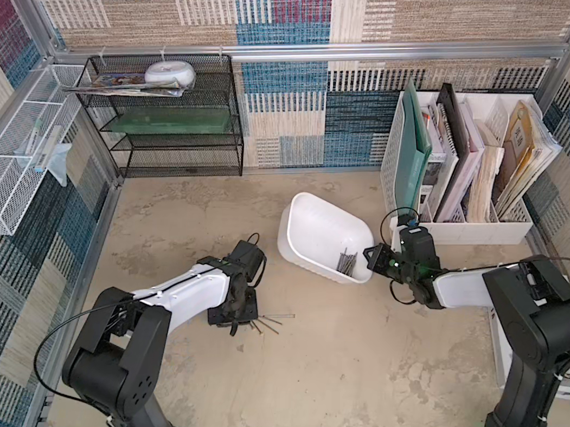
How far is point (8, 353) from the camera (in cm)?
80.6
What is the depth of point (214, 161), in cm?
123.7
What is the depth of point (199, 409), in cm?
82.0
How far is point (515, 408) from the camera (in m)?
0.618
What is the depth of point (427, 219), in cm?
101.8
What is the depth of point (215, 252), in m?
1.050
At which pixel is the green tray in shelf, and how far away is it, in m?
(174, 121), 0.970 m
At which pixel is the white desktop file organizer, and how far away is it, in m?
(459, 169), 0.869 m
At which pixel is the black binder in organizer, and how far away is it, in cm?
(447, 100), 94.3 cm
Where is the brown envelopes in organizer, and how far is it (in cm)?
(531, 149), 90.7 cm
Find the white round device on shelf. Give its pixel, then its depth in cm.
(178, 72), 90.4 cm
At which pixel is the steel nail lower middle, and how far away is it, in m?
(293, 354), 0.894 m
